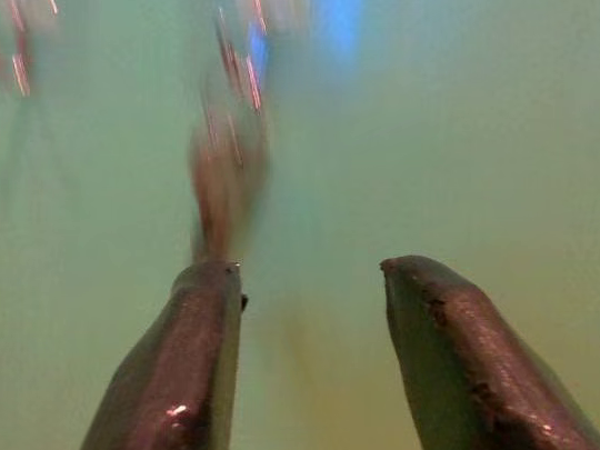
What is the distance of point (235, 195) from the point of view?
0.478ft

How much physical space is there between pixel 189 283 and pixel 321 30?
9.6 cm

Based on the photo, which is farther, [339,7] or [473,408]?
[339,7]

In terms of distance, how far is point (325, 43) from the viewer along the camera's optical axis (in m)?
0.138

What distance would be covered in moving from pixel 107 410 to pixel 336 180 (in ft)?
0.325

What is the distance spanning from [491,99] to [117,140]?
119 millimetres

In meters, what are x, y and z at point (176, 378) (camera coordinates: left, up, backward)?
(0.017, -0.021, -0.060)

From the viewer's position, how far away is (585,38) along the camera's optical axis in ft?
0.407

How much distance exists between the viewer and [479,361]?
0.212 feet

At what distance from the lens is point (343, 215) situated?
14.2cm

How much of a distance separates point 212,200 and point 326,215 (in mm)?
37

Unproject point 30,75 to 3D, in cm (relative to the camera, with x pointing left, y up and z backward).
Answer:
(9.4, 5.2, -15.2)

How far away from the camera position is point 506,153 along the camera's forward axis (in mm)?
134

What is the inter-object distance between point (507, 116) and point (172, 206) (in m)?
0.106

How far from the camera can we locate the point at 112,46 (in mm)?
144

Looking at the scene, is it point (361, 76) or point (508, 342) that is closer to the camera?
point (508, 342)

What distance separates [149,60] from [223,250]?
2.59 inches

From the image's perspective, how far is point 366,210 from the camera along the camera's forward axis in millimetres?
141

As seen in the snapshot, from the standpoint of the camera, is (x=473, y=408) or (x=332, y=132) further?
(x=332, y=132)

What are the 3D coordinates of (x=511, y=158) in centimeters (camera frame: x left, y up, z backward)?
(-6.1, 1.9, -13.3)

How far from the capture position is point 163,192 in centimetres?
14.7
